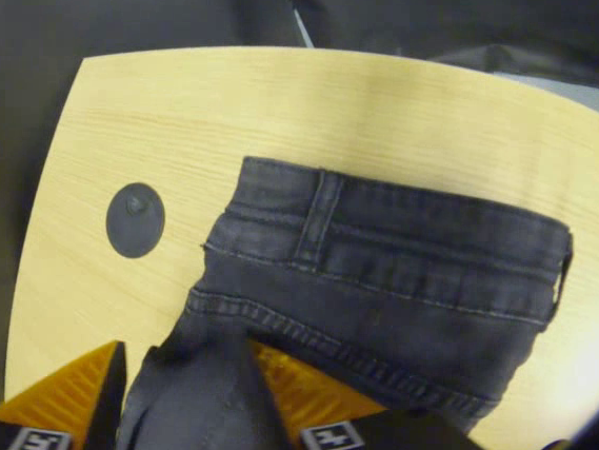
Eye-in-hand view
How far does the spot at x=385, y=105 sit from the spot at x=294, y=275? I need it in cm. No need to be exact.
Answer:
11 cm
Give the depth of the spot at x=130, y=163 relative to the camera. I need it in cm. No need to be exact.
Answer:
22 cm
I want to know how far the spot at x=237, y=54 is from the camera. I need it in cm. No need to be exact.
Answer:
20 cm
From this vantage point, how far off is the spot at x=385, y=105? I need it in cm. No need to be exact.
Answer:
17 cm
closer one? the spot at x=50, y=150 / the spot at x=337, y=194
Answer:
the spot at x=337, y=194
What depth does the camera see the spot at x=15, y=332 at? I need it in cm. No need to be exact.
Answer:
25 cm
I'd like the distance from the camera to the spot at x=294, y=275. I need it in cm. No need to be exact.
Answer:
17 cm
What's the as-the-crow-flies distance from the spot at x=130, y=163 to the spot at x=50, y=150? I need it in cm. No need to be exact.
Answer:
12 cm
